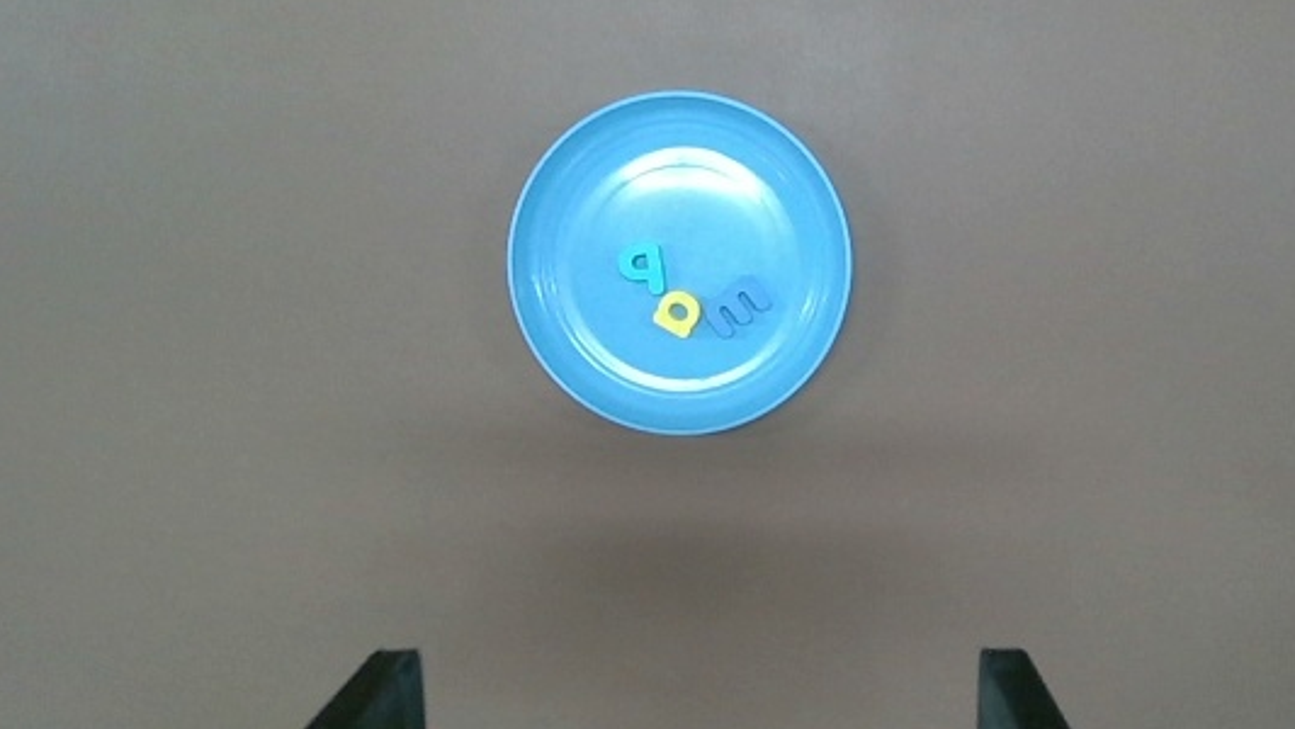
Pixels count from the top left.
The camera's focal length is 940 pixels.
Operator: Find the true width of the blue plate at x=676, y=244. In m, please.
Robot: 0.197
